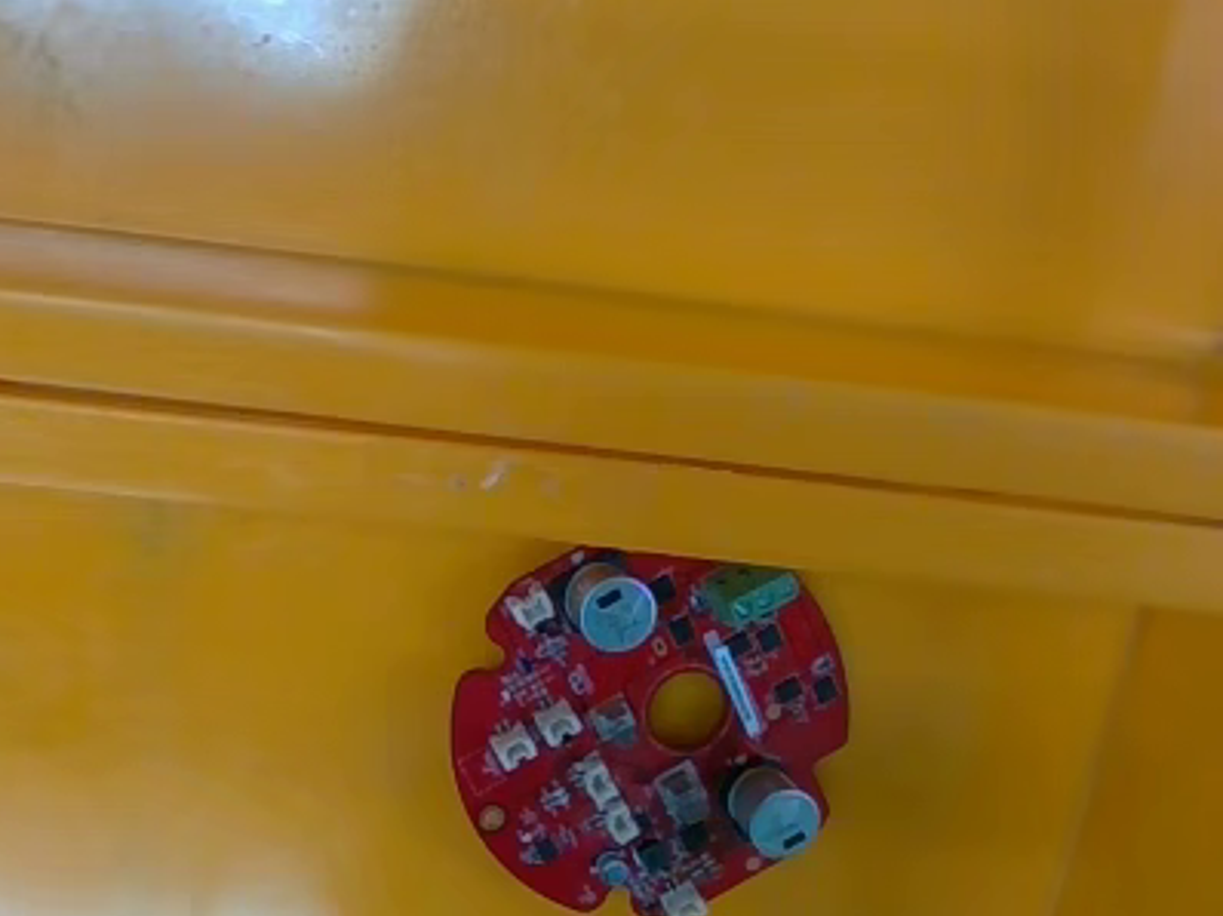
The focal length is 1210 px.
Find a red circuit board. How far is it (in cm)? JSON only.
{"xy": [545, 822], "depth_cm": 27.0}
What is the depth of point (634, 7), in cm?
23.6
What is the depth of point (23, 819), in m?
0.286
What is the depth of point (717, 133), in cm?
24.3
